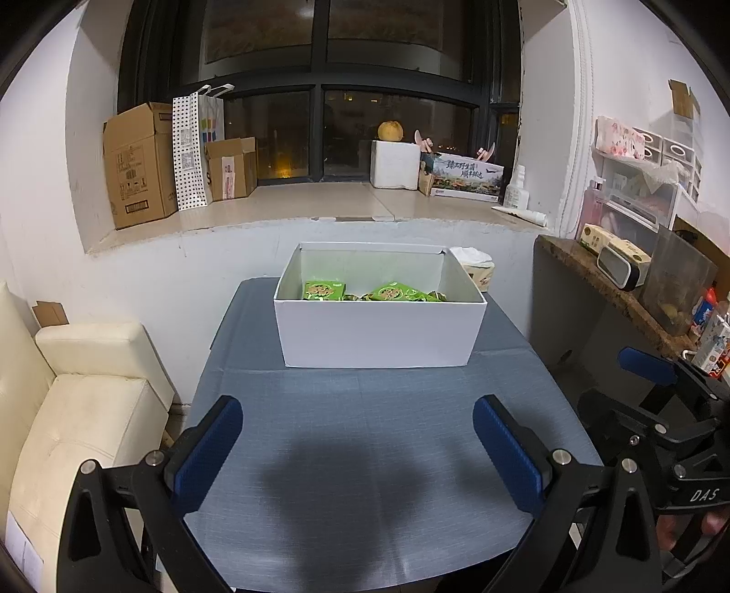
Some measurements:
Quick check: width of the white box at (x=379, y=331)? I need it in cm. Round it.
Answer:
28 cm
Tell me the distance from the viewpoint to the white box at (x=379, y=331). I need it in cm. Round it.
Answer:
37 cm
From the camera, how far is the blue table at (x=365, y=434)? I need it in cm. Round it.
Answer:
33 cm
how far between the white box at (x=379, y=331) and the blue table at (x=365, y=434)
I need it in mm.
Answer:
135 mm
